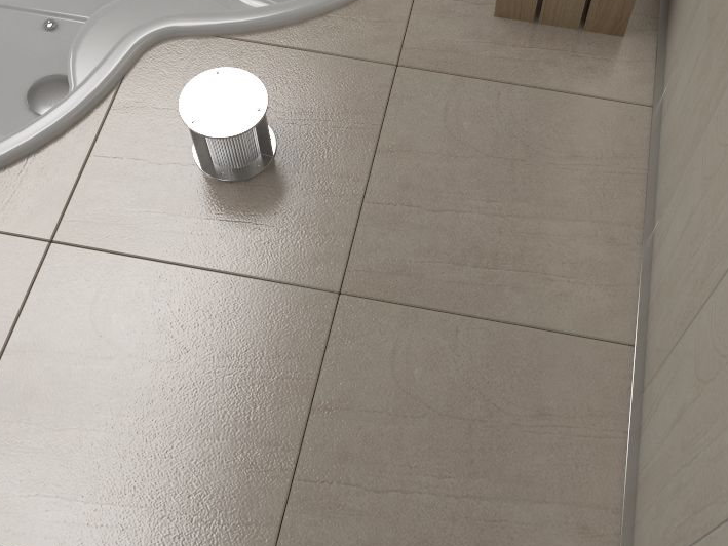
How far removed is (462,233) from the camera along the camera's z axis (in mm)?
1563

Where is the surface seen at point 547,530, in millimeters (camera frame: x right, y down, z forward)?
(269, 376, 1323)

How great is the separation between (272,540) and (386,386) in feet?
0.94

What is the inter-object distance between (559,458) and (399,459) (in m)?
0.24

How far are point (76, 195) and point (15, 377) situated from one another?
0.34 m

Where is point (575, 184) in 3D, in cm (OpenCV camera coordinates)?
(38, -16, 161)

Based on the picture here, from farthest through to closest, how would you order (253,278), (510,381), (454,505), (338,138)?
(338,138)
(253,278)
(510,381)
(454,505)

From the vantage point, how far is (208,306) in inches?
59.4

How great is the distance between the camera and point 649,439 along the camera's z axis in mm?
1316

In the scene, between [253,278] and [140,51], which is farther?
[140,51]

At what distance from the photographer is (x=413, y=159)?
64.5 inches

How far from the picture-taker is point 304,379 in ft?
4.74

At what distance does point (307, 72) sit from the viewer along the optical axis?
174 centimetres

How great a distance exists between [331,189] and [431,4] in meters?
0.48

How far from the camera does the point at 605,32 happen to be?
5.80 ft

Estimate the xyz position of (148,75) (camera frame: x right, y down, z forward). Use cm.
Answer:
(-41, -37, 174)

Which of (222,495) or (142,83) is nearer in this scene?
(222,495)

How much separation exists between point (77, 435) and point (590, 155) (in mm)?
989

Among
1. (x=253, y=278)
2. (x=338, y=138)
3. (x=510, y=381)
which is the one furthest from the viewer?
(x=338, y=138)

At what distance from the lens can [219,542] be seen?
1.33 metres

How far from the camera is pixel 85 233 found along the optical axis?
158 cm

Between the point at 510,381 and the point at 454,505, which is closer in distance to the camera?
the point at 454,505

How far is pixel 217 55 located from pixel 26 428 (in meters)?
0.77
